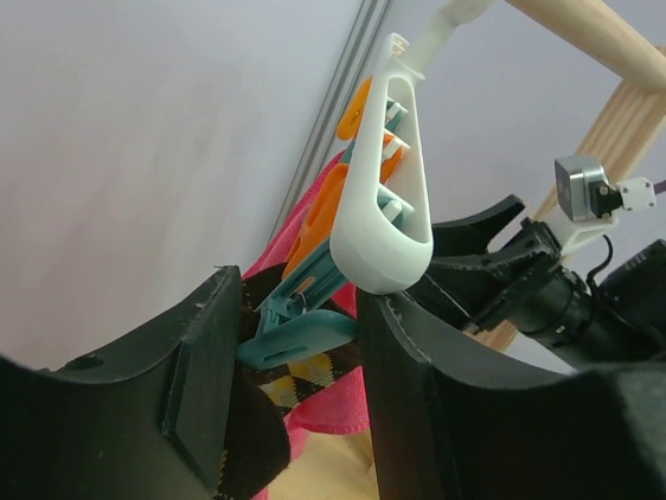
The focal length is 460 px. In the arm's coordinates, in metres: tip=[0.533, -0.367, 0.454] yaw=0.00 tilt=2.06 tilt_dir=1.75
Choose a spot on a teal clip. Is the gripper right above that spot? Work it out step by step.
Teal clip: pixel (293, 340)
Going straight down, the gripper lands at: (295, 275)
Gap right in the image ≈ 0.003 m
Gap up in the image ≈ -0.020 m
Image right, in the arm's axes = (cos(yaw), sin(yaw)) = (cos(0.00), sin(0.00)) = (1.000, 0.000)
Image up, in the arm's axes = (-sin(yaw), cos(yaw)) = (0.000, 1.000)
Move = gap right · image right + gap up · image up = 0.003 · (1.000, 0.000) + (-0.020) · (0.000, 1.000) = (0.003, -0.020) m
Goal = tip + move = (0.533, -0.367) + (0.003, -0.020) = (0.536, -0.387) m
Distance to move = √(0.003² + (-0.020)²) = 0.02022 m
Lined up (within 0.02 m)? 0.02022 ≥ 0.02, so no
